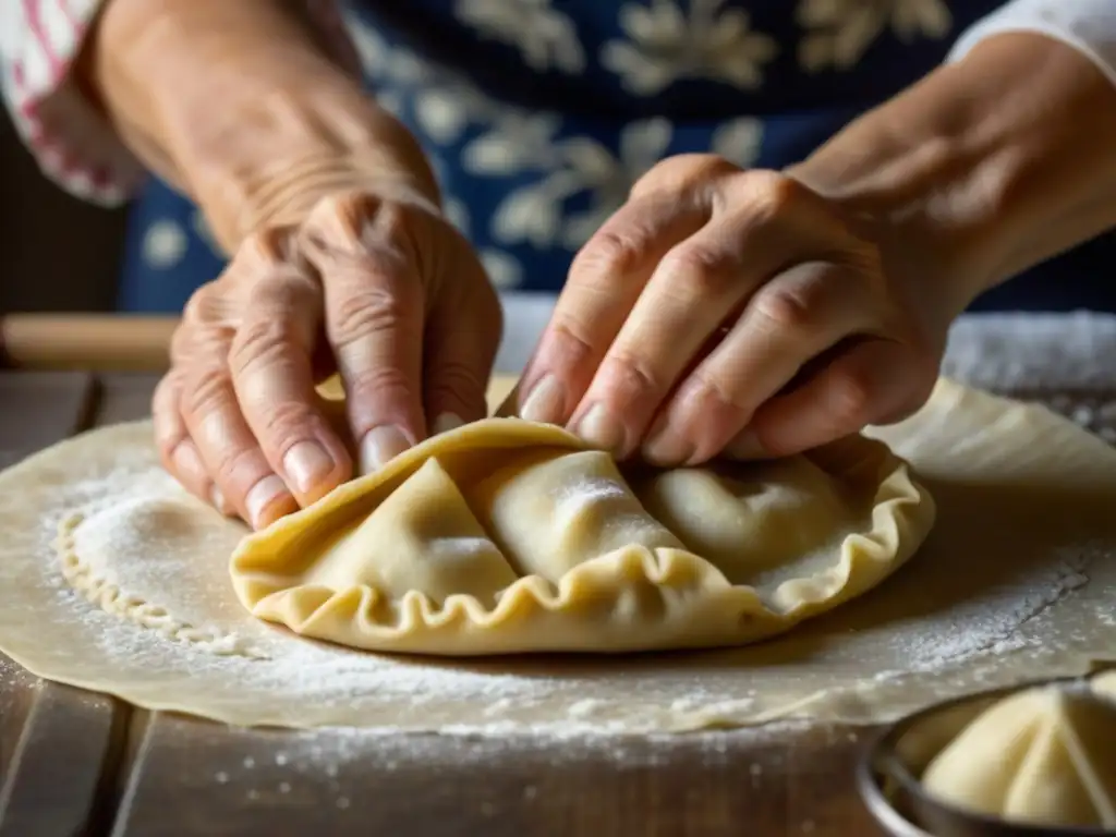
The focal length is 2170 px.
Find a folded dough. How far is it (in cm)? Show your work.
Location: (577, 547)
Edge pixels: (231, 569), (929, 524)
Size in pixels = sqrt((929 - 231)^2 + (569 - 524)^2) = 699 px
Real size ≈ 17.5 cm
Depth = focal length * real size / size in pixels = 2170 * 17.5 / 699 = 54.3 cm
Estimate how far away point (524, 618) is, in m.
0.510
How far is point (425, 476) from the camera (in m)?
0.546
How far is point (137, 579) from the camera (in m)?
0.564
